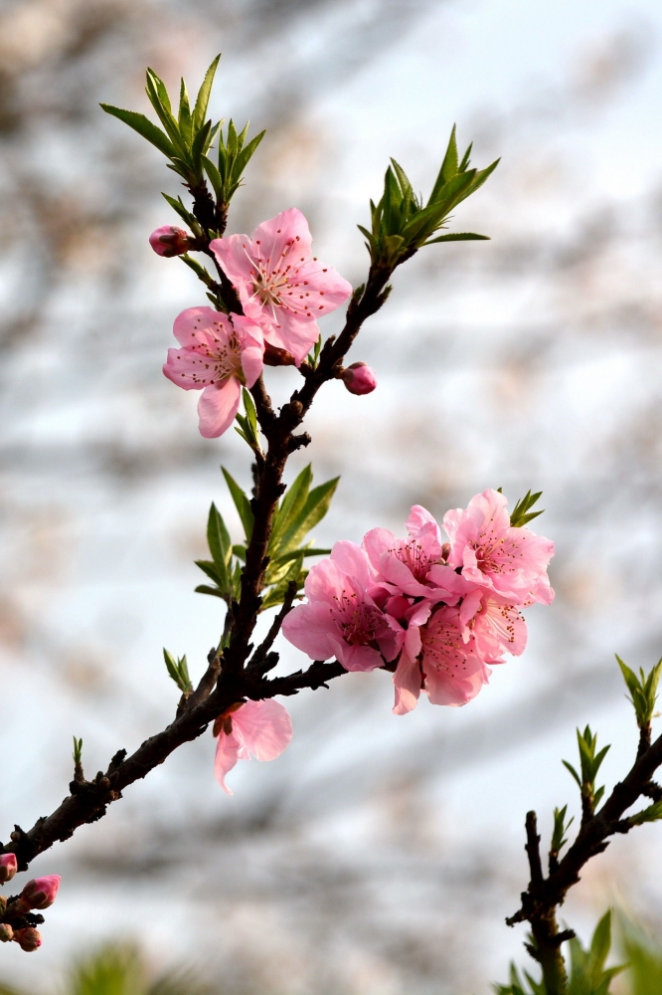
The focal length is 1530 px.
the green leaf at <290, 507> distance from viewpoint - 17.5 in
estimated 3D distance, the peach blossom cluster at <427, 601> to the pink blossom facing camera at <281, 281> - 3.7 in
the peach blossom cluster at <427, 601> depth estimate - 14.5 in
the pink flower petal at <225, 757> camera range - 16.2 in
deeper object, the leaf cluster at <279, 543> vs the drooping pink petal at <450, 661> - the leaf cluster
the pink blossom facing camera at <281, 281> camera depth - 15.6 in
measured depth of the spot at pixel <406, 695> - 14.8 in
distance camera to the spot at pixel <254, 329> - 14.1 in
